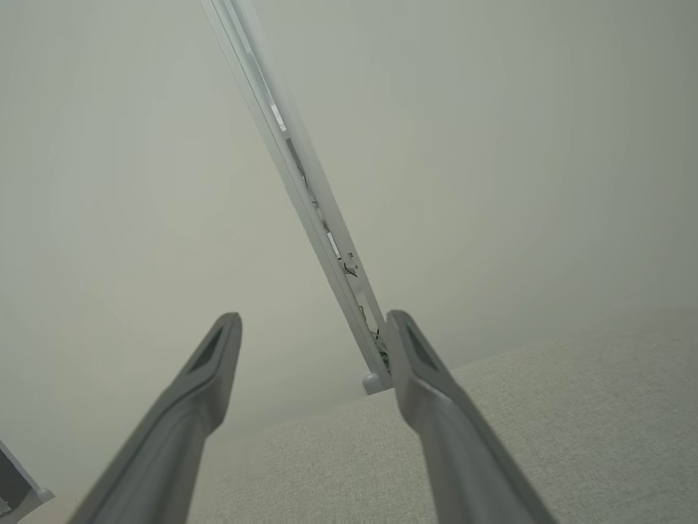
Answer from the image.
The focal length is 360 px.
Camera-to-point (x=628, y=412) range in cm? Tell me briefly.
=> Relative to the camera, point (x=628, y=412) sits at a depth of 29.9 centimeters.
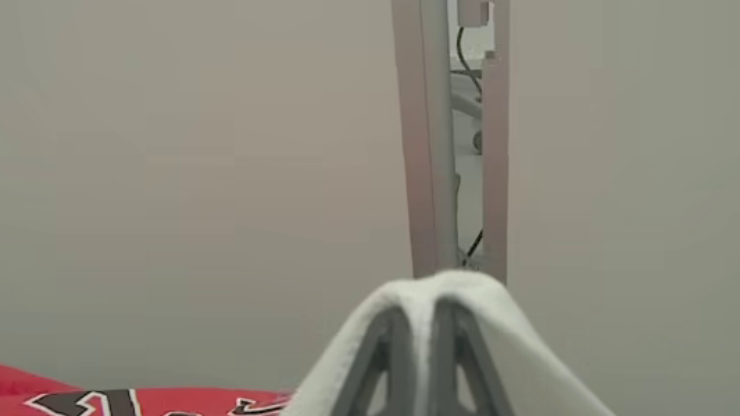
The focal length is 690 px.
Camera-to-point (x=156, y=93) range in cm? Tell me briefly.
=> Relative to the camera, point (x=156, y=93) sits at a depth of 47.4 centimeters.
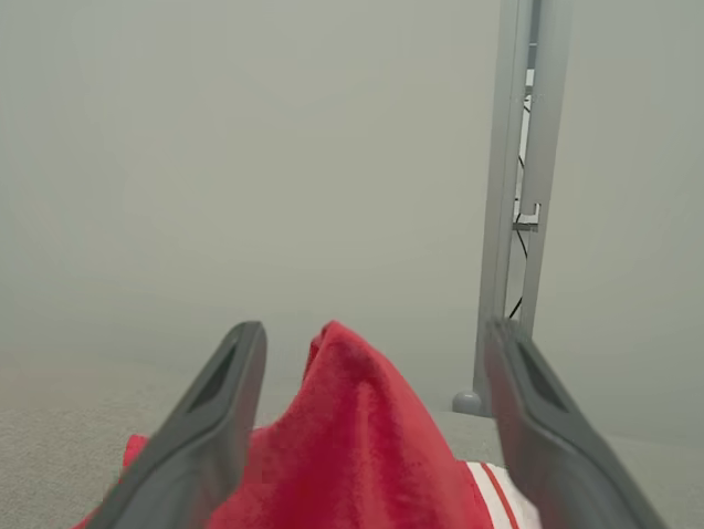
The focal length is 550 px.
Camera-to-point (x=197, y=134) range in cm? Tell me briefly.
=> Relative to the camera, point (x=197, y=134) sits at a depth of 71.2 centimeters.
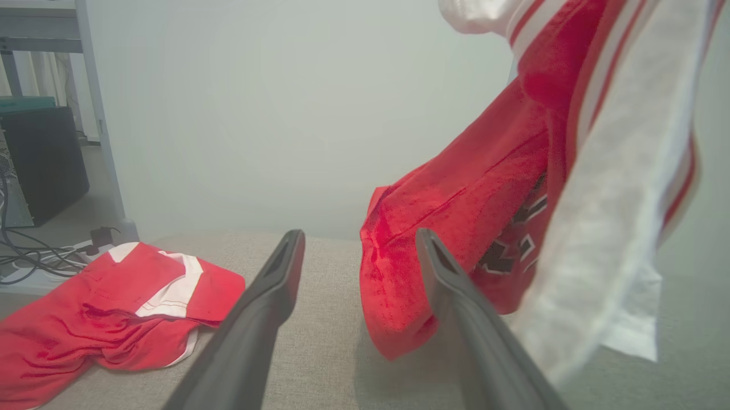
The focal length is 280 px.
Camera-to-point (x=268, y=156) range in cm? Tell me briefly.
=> Relative to the camera, point (x=268, y=156) sits at a depth of 67.2 centimeters.
